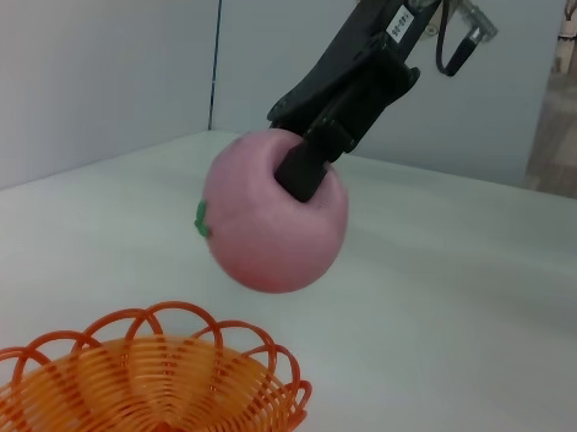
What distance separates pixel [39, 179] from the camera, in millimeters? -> 628 millimeters or so.
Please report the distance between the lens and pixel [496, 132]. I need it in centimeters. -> Approximately 77.7 centimeters.
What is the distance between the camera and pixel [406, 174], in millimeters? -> Close to 771 millimeters.
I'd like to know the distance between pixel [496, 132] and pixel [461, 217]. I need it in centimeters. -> Just about 16.2 centimeters.
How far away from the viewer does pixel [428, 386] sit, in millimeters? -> 386 millimeters.
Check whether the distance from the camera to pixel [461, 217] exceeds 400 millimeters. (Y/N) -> Y
